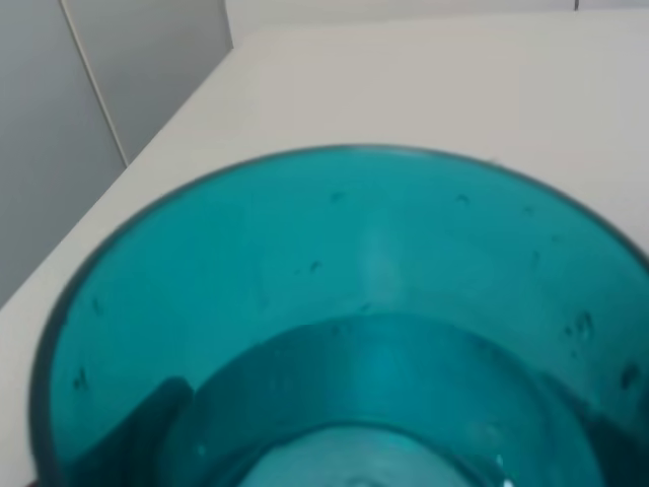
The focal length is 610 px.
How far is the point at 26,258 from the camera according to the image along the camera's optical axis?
0.470 metres

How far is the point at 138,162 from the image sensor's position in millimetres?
444

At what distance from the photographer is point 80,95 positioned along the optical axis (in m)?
0.492

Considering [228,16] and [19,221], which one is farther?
[228,16]

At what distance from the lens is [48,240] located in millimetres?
486

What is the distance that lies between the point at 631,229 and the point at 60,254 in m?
0.315

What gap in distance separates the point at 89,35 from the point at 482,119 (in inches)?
12.22

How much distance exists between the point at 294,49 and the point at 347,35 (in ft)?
0.180

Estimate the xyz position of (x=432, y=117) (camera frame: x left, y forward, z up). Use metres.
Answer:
(-0.078, 0.442, 0.088)

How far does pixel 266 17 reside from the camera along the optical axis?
0.659m

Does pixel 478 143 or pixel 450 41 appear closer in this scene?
pixel 478 143

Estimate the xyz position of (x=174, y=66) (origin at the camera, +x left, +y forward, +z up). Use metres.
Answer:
(0.142, 0.594, 0.166)

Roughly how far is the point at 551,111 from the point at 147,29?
349 millimetres

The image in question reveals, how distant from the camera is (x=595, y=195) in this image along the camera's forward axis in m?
0.343

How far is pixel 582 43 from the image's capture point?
51.3cm

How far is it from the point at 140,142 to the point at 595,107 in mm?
380

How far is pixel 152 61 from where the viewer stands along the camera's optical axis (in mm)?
564

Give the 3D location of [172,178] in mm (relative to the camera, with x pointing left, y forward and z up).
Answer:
(102, 420, 42)

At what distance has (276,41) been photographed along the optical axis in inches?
24.18

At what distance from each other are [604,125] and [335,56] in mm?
251

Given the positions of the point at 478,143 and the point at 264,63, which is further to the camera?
the point at 264,63
